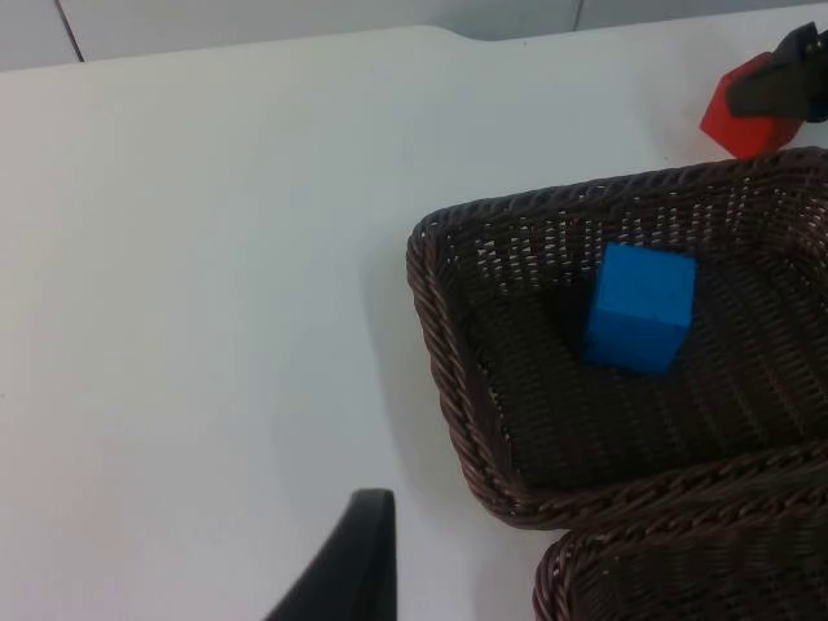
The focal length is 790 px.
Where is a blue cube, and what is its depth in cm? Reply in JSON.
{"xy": [642, 303], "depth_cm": 42.5}
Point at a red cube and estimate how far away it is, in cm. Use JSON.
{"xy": [752, 136], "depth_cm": 55.3}
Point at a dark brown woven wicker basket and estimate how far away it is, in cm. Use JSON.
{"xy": [567, 443], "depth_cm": 44.0}
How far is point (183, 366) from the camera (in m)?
0.474
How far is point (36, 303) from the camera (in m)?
0.494
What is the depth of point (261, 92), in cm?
59.7
